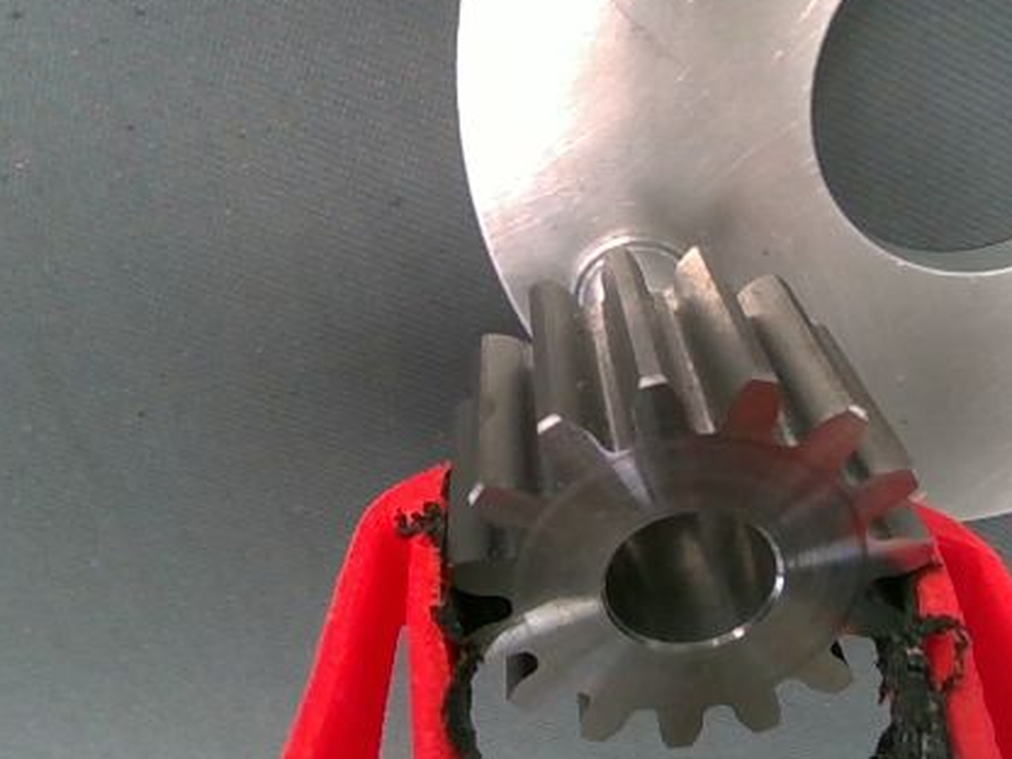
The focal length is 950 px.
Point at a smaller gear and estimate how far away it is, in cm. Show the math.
Location: (662, 555)
Edges: (545, 284), (780, 707)
Size in the image = √((780 - 545)² + (707 - 284)²) = 484 px
Actual size ≈ 4.6 cm
Depth = focal length × actual size / size in the image = 950 × 4.6 / 484 = 9.0 cm
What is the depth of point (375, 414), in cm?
14.4
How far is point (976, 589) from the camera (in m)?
0.081
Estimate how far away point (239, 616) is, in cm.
15.9
